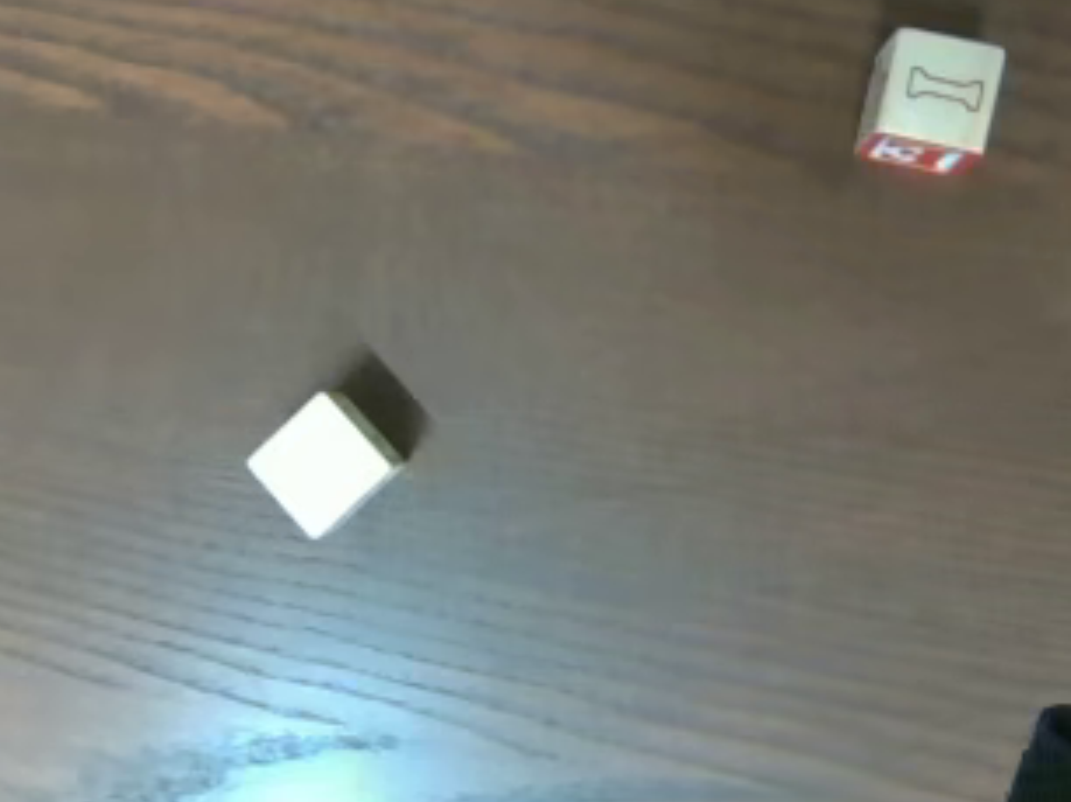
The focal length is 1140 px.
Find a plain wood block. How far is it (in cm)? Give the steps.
Position in the image: (323, 460)
Edge pixels: (281, 502), (367, 424)
Apparent size = √((367 − 281)² + (502 − 424)²) = 116 px
Physical size ≈ 3.3 cm
Depth = focal length × physical size ÷ apparent size = 1140 × 3.3 ÷ 116 = 32.4 cm
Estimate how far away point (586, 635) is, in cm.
33.9
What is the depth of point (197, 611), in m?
0.351
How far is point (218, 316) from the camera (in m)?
0.356
